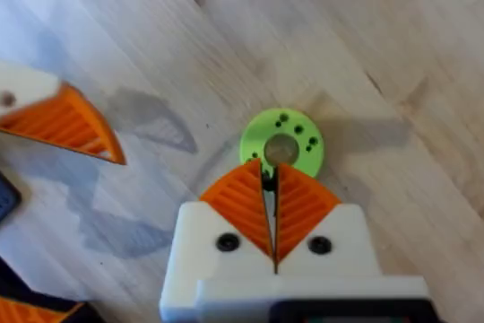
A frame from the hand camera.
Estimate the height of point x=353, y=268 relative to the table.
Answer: About 10.3 inches
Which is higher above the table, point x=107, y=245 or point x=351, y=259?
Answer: Point x=351, y=259
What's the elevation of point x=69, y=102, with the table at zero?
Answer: About 6.2 inches
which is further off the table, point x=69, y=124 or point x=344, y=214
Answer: Point x=344, y=214
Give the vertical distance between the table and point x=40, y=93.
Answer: About 6.5 inches
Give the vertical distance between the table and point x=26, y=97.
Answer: About 6.6 inches
